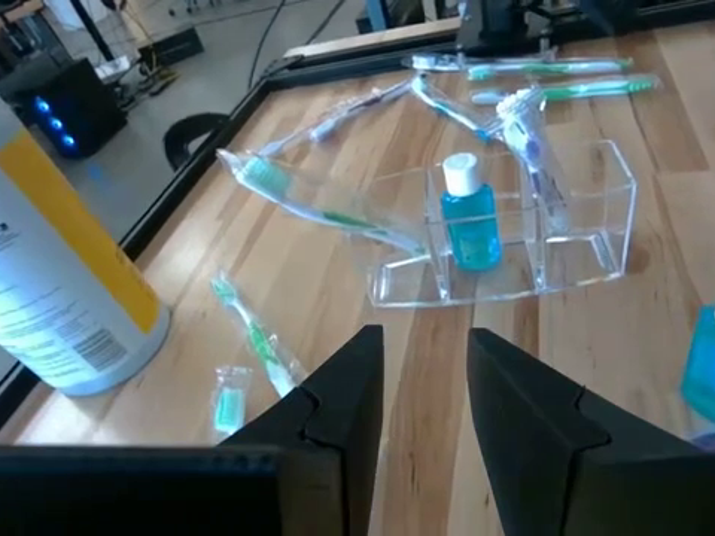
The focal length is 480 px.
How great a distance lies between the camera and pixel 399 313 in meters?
0.381

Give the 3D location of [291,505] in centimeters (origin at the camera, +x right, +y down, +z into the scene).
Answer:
(-0.5, 1.9, 3.8)

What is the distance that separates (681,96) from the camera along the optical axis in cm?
47.4

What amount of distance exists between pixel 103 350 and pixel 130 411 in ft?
0.175

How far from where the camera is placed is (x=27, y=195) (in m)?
0.330

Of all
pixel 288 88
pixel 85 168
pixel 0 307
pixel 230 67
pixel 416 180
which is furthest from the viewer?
pixel 230 67

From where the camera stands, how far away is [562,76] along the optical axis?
0.575m

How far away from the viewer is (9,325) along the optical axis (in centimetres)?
35.8

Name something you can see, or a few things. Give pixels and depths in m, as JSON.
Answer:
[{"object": "blue bottle", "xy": [466, 210], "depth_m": 0.331}]

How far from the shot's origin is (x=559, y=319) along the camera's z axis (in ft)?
1.079

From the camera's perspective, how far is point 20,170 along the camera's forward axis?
32.5 centimetres

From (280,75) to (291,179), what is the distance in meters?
0.607

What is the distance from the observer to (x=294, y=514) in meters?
0.038

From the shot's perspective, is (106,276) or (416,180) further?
(416,180)

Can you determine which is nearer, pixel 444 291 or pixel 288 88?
pixel 444 291

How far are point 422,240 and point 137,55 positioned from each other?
4.743 metres

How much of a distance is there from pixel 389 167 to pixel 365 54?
13.56 inches

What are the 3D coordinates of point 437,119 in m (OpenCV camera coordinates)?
(0.100, -0.184, 0.596)
